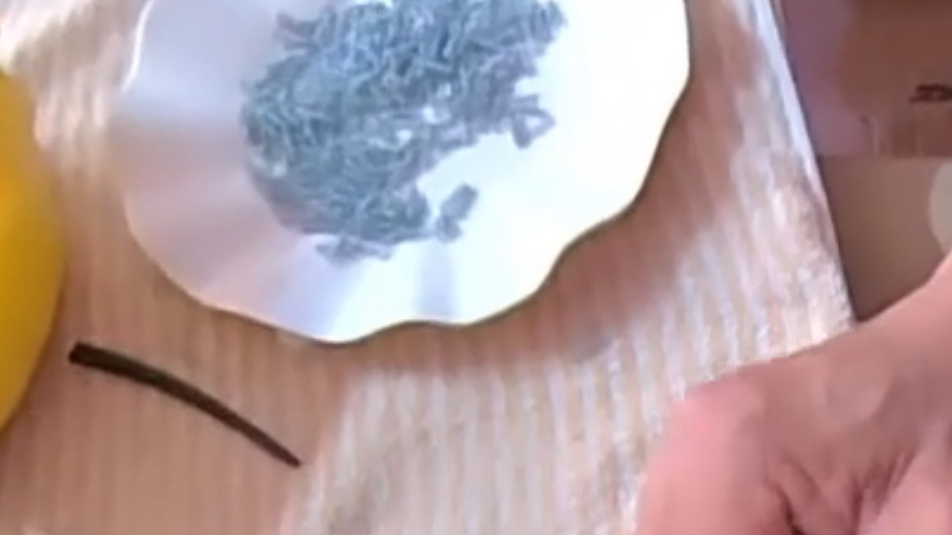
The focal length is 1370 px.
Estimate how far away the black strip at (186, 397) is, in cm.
41.0
